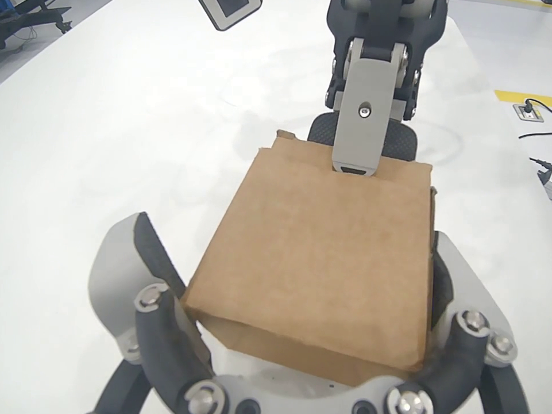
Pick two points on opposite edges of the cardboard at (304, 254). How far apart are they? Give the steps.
Real span ~ 8.0 cm
Endpoints: (214, 234), (431, 284)
Span in pixels = sqrt((431 - 214)**2 + (284 - 234)**2) = 223 px
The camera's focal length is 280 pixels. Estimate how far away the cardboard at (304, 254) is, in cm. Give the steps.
Depth = focal length * real span / span in pixels = 280 * 8.0 / 223 = 10.0 cm
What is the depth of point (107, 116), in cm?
26.8
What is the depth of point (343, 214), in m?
0.11
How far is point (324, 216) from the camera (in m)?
0.11
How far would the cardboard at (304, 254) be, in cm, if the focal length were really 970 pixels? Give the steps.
Depth = focal length * real span / span in pixels = 970 * 8.0 / 223 = 34.8 cm
